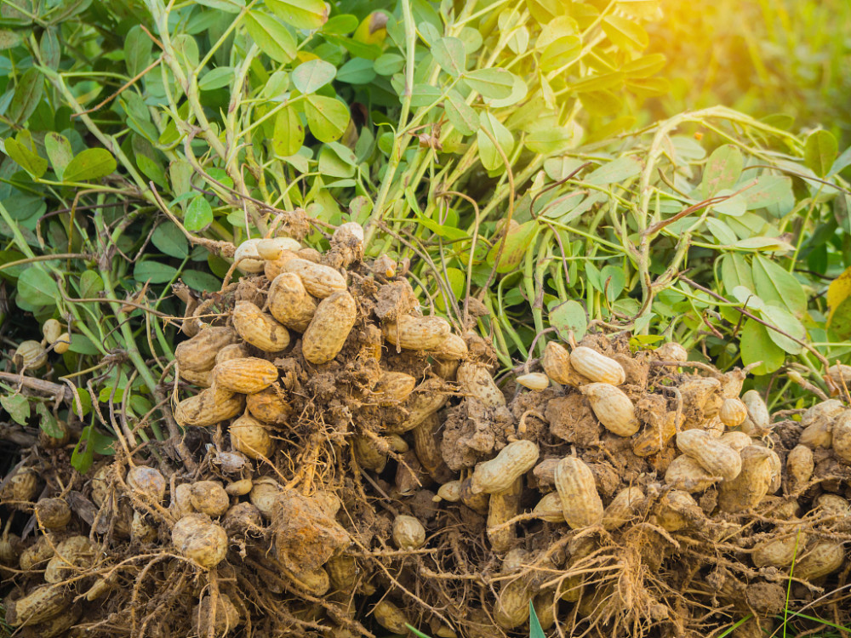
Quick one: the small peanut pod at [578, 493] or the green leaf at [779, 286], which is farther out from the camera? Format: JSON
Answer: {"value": "green leaf"}
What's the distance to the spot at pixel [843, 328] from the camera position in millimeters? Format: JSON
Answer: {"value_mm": 534}
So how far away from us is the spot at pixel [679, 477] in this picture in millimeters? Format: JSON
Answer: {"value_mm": 403}
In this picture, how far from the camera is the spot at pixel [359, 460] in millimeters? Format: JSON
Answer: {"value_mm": 438}
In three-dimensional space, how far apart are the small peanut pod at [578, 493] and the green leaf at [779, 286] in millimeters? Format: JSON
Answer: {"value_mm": 186}
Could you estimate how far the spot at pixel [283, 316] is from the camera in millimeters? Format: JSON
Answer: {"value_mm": 401}
